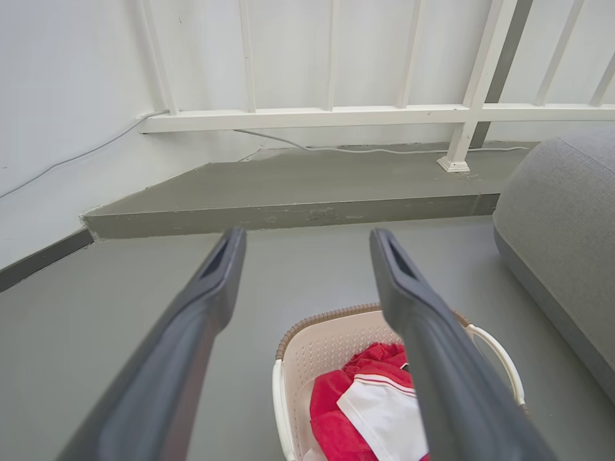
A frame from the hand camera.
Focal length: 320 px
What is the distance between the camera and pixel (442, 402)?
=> 60 millimeters
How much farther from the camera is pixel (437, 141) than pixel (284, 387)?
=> 730 millimeters
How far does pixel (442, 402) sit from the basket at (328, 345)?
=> 460 millimeters
